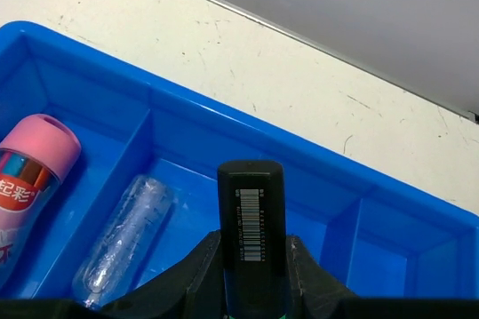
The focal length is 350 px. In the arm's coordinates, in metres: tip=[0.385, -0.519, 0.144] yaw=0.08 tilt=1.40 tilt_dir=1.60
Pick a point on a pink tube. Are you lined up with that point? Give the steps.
Pink tube: pixel (26, 182)
Going straight down, the gripper lands at: (255, 242)
Error right in the picture ≈ -0.126 m
Error up in the picture ≈ 0.054 m
Picture right, in the arm's axes = (cos(yaw), sin(yaw)) = (cos(0.08), sin(0.08)) = (0.997, 0.080)
Picture up, in the arm's axes = (-sin(yaw), cos(yaw)) = (-0.080, 0.997)
Move = error right × picture right + error up × picture up = -0.126 × (0.997, 0.080) + 0.054 × (-0.080, 0.997) = (-0.130, 0.044) m
Target = tip + move = (0.385, -0.519) + (-0.130, 0.044) = (0.255, -0.475) m
Distance to move = √((-0.130)² + 0.044²) = 0.137 m
Lined up (within 0.02 m)? 0.137 ≥ 0.02, so no
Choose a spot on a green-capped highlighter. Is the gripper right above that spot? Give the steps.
Green-capped highlighter: pixel (251, 244)
Going straight down, the gripper lands at: (255, 242)
Error right in the picture ≈ -0.005 m
Error up in the picture ≈ -0.008 m
Picture right, in the arm's axes = (cos(yaw), sin(yaw)) = (cos(0.08), sin(0.08)) = (0.997, 0.080)
Picture up, in the arm's axes = (-sin(yaw), cos(yaw)) = (-0.080, 0.997)
Move = error right × picture right + error up × picture up = -0.005 × (0.997, 0.080) + (-0.008) × (-0.080, 0.997) = (-0.004, -0.008) m
Target = tip + move = (0.385, -0.519) + (-0.004, -0.008) = (0.381, -0.527) m
Distance to move = √((-0.004)² + (-0.008)²) = 0.009 m
Lined up (within 0.02 m)? 0.009 < 0.02, so yes
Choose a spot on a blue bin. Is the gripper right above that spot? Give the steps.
Blue bin: pixel (417, 209)
Going straight down, the gripper lands at: (255, 242)
Error right in the picture ≈ 0.134 m
Error up in the picture ≈ 0.062 m
Picture right, in the arm's axes = (cos(yaw), sin(yaw)) = (cos(0.08), sin(0.08)) = (0.997, 0.080)
Picture up, in the arm's axes = (-sin(yaw), cos(yaw)) = (-0.080, 0.997)
Move = error right × picture right + error up × picture up = 0.134 × (0.997, 0.080) + 0.062 × (-0.080, 0.997) = (0.129, 0.073) m
Target = tip + move = (0.385, -0.519) + (0.129, 0.073) = (0.514, -0.446) m
Distance to move = √(0.129² + 0.073²) = 0.148 m
Lined up (within 0.02 m)? 0.148 ≥ 0.02, so no
